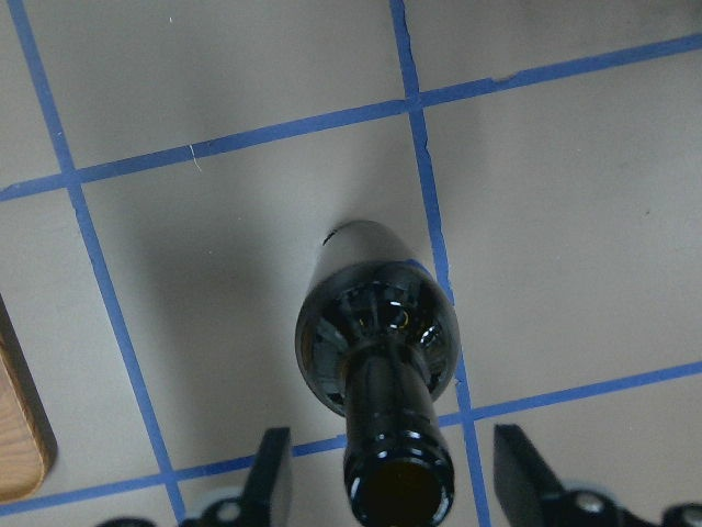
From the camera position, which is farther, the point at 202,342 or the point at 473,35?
the point at 202,342

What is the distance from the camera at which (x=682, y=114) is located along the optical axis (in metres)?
0.349

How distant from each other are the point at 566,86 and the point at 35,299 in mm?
403

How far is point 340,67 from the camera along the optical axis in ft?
1.103

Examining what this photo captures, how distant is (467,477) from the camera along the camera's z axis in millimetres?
408

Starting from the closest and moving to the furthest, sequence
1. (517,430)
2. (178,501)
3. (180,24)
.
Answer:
(517,430)
(180,24)
(178,501)

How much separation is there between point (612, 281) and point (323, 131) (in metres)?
0.238

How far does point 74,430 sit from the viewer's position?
0.391 meters

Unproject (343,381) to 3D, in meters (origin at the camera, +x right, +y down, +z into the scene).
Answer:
(-0.005, 0.045, 0.188)

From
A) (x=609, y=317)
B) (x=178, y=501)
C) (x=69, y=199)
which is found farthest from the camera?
(x=178, y=501)

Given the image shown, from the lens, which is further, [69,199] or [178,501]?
[178,501]

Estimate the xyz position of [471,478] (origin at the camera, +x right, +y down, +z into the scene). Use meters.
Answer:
(0.092, 0.176, 0.408)

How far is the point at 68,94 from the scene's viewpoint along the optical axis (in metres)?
0.336

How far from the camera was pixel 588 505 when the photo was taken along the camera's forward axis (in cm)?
10.6

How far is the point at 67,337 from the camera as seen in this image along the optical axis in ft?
1.226

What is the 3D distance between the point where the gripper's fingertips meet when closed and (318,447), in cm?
25.8

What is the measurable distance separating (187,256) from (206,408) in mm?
120

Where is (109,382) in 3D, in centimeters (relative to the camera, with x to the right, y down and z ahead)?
(-18.8, 9.3, 38.3)

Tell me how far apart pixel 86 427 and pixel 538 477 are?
1.238ft

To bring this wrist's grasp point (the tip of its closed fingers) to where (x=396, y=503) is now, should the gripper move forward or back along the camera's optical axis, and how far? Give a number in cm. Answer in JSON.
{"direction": "back", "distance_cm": 2.4}

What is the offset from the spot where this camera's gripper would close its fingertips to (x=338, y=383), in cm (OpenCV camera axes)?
(-1.8, -1.2, 3.7)

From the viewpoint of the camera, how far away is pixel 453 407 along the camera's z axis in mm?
394

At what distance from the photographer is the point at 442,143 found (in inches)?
13.74

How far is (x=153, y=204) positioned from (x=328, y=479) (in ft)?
0.822

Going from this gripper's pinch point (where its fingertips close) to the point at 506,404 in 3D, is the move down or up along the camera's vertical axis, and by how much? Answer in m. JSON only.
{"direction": "down", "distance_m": 0.052}

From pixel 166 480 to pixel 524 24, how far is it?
1.402 ft

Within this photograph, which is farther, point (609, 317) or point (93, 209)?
point (609, 317)
